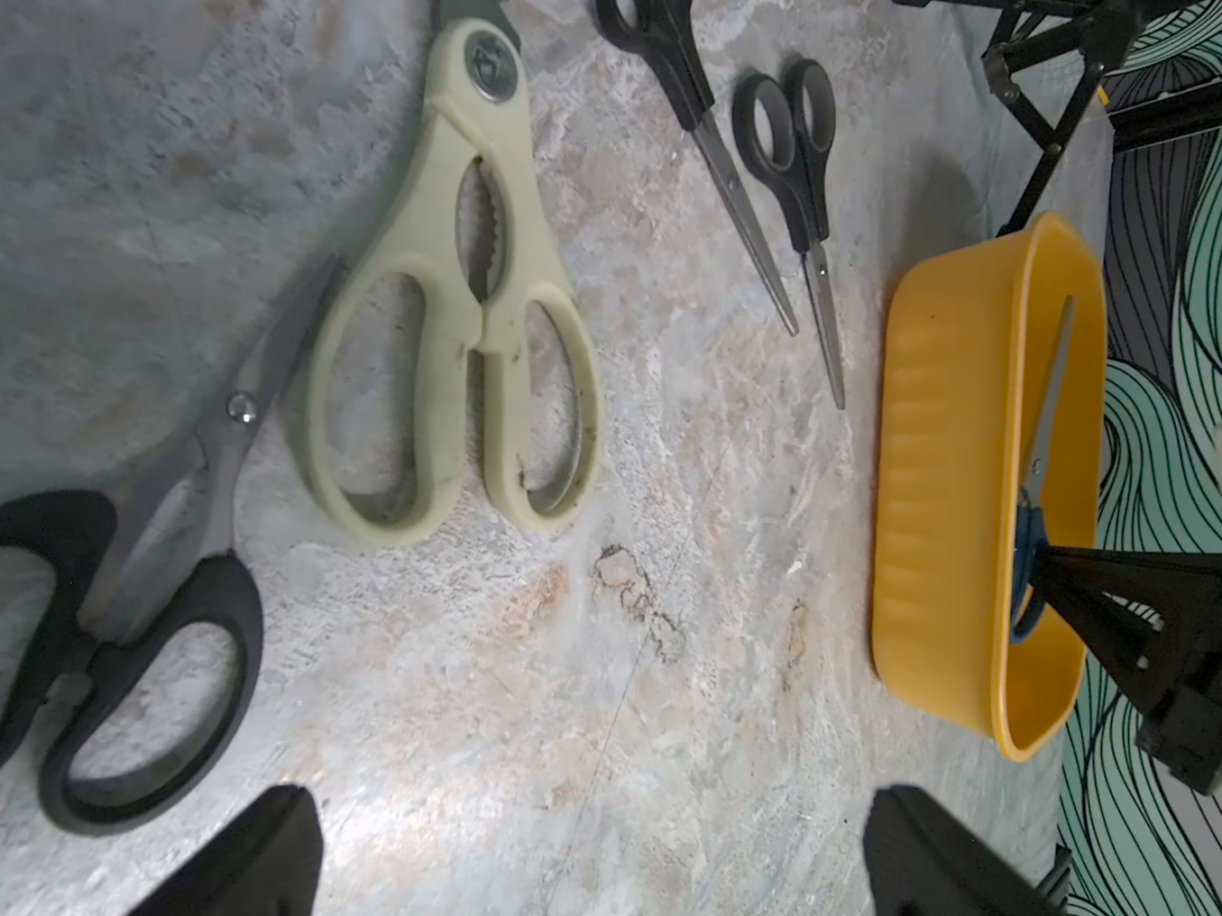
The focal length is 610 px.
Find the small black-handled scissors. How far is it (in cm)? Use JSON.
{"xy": [83, 528], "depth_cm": 10.9}
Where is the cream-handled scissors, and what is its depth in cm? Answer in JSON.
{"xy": [473, 89], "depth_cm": 14.8}
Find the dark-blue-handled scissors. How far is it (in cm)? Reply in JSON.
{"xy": [654, 37], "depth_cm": 19.1}
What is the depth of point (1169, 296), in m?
0.625
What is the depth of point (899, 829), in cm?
8.6
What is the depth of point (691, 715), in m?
0.229
